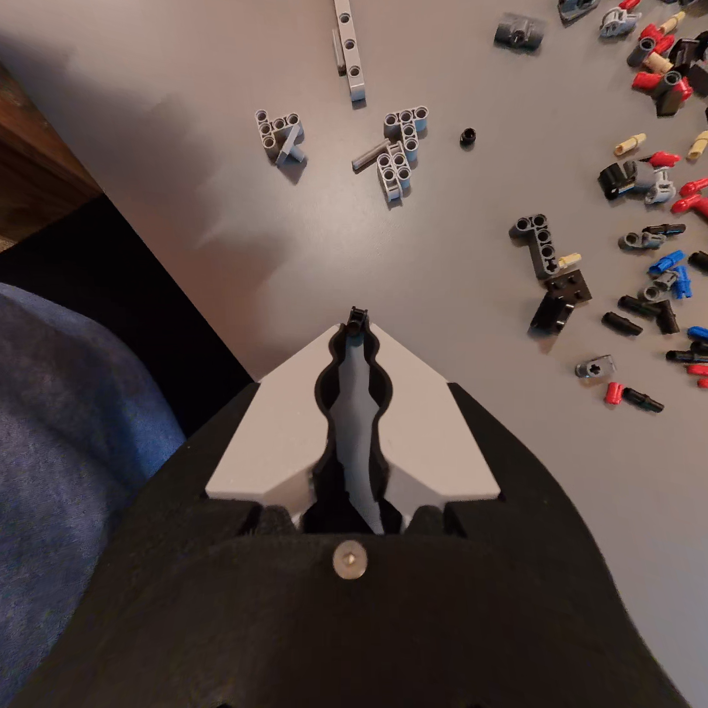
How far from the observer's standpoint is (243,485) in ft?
0.211

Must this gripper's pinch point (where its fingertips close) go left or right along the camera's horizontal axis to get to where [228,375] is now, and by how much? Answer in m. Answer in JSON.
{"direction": "left", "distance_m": 0.099}

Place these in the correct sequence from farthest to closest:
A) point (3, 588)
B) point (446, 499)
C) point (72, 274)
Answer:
point (72, 274) > point (3, 588) > point (446, 499)

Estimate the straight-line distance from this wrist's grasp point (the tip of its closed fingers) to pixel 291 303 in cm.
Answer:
3.7

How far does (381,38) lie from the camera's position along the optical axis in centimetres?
16.8

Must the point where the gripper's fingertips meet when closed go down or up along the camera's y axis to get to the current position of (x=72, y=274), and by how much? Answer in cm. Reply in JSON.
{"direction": "up", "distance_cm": 5.2}

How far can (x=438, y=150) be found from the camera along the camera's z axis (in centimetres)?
16.0

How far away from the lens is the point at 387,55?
16.7 centimetres

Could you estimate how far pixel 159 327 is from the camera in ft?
0.771

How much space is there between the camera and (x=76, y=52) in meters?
0.183

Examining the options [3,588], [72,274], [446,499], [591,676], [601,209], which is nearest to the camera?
[591,676]

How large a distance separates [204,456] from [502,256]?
0.519 feet

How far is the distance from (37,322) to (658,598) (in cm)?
35.6

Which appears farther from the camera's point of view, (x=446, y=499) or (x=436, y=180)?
(x=436, y=180)

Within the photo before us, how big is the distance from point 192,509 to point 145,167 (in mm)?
201

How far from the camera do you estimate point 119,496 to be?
0.505 feet

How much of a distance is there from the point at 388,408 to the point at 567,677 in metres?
0.056

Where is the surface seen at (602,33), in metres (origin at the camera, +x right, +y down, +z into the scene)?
(0.131, -0.169, 0.156)

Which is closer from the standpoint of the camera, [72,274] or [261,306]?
[261,306]

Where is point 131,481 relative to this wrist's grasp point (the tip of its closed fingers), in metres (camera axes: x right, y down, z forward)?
(-0.126, 0.086, 0.015)

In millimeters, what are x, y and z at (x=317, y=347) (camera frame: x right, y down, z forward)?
(-14, -2, 111)

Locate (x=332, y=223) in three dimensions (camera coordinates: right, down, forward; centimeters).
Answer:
(-1.2, -7.1, 16.2)

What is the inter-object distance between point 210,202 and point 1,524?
0.169m

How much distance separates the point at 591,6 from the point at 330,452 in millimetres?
261

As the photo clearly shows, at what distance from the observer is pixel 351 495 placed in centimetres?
15.0

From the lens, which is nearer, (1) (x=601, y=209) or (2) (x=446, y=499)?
(2) (x=446, y=499)

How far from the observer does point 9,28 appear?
0.188 m
